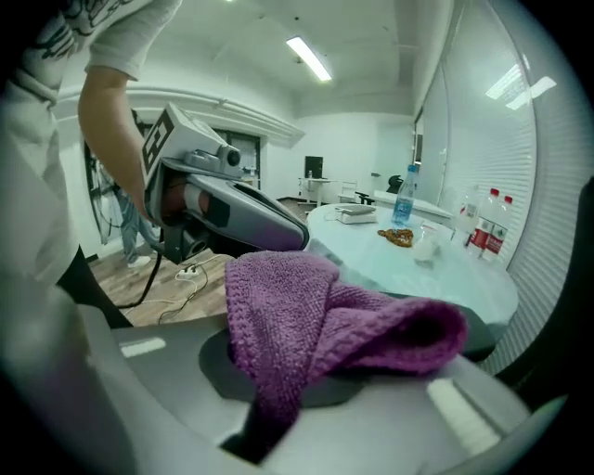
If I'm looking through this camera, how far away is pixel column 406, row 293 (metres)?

About 0.17 meters

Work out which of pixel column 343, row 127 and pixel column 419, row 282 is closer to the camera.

Pixel column 419, row 282

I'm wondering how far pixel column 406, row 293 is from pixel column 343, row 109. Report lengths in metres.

About 4.25 meters

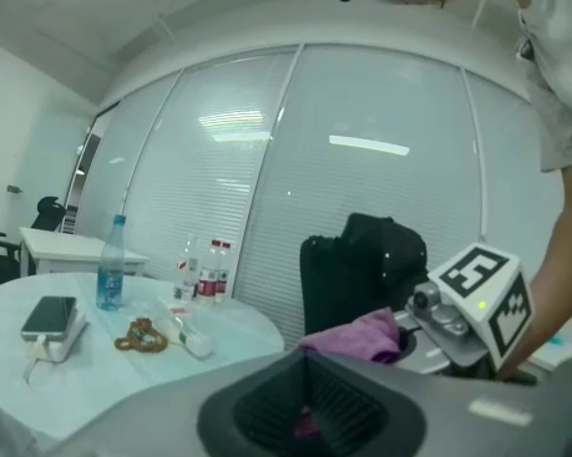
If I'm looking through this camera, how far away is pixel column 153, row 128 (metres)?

About 1.34 meters

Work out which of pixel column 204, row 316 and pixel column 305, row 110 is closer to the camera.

Pixel column 204, row 316

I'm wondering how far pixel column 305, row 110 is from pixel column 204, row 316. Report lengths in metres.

About 1.12 meters

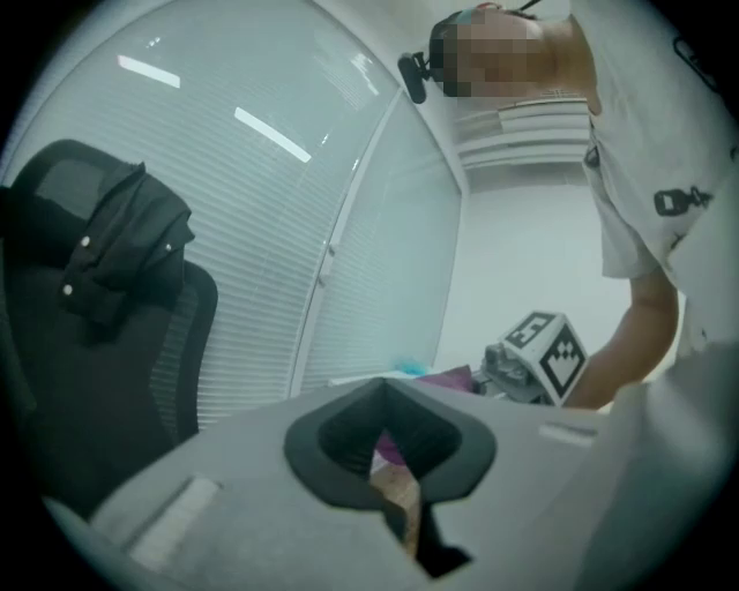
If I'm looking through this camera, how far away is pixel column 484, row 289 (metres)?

About 1.32 meters

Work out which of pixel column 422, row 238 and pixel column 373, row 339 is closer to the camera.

Pixel column 373, row 339

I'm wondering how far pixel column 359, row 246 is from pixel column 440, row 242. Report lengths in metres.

About 0.79 meters

